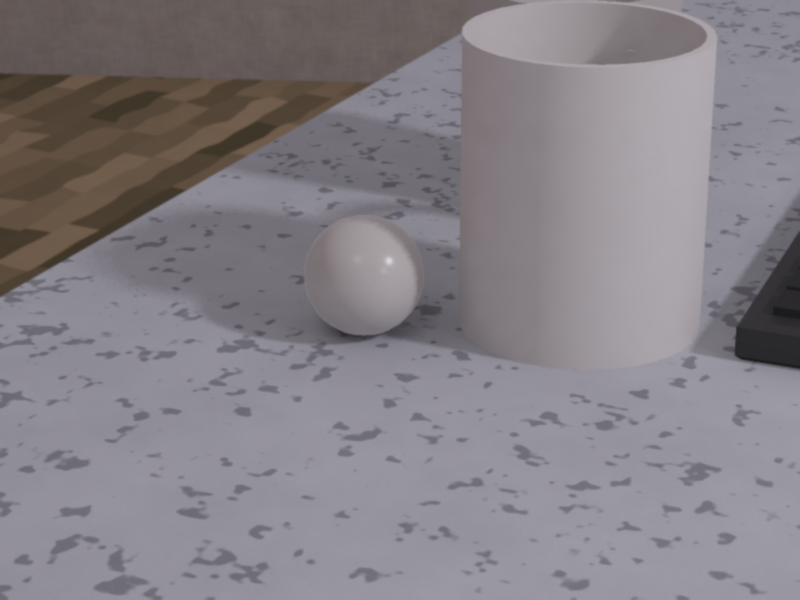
The camera sees the ball located at x=364, y=275 at a depth of 25.8 inches.
The camera is separated from the point at x=751, y=319 by 25.9 inches.
Looking through the camera, the mug located at x=584, y=181 is about 24.8 inches away.
In terms of distance to the camera, between the point at x=793, y=229 and the point at x=490, y=158 the larger belongs to the point at x=793, y=229.
The image puts the point at x=333, y=17 at a depth of 145.6 inches.
Looking through the camera, the point at x=349, y=325 is about 26.2 inches away.
From where the picture was taken, the point at x=581, y=509 is about 22.4 inches away.
